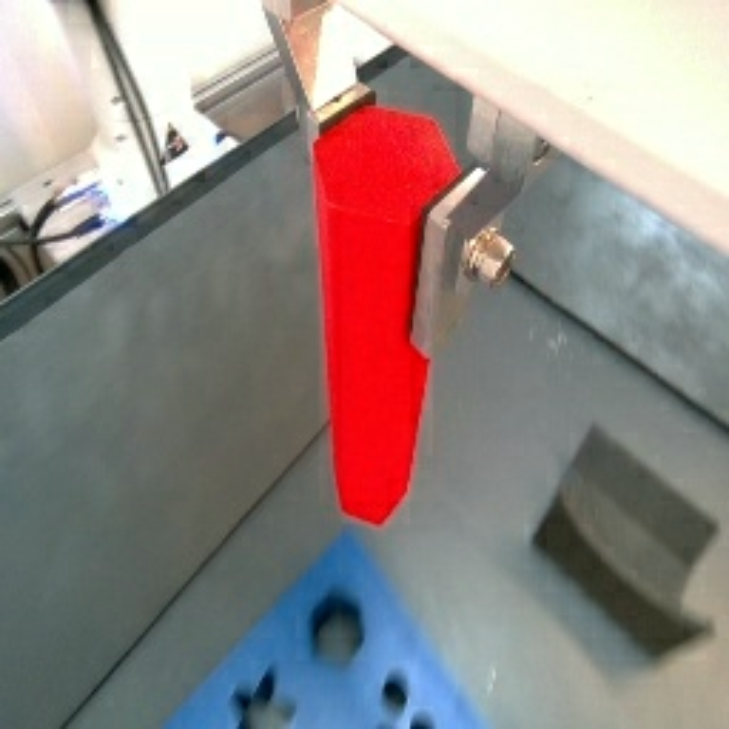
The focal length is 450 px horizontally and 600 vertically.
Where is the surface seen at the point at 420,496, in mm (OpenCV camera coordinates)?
(64, 96, 443)

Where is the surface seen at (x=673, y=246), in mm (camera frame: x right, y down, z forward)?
(357, -102, 496)

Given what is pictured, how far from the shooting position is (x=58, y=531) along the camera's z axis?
0.34 meters

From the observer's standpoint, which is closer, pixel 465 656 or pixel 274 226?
pixel 465 656

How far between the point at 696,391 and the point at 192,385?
52.5cm

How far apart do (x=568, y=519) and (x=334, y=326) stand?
30.1 centimetres

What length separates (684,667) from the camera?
371 millimetres

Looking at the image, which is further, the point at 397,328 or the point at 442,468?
the point at 442,468

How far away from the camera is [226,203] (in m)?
0.41

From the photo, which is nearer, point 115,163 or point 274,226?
point 274,226

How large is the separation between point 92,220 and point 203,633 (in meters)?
0.43

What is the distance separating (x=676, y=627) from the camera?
0.34m

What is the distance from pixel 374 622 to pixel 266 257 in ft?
0.87

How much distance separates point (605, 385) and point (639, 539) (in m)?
0.14

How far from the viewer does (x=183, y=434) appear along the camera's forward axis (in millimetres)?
393

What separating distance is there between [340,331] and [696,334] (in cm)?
50.5

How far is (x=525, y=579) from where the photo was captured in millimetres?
405

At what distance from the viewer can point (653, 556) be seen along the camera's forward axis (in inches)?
16.06

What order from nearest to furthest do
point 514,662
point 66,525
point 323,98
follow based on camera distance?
1. point 323,98
2. point 66,525
3. point 514,662

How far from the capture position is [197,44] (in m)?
0.84

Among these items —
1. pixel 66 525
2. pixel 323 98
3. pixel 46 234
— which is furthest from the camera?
pixel 46 234

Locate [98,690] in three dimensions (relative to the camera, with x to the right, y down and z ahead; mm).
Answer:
(-212, 199, 363)

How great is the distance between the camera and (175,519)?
388 millimetres
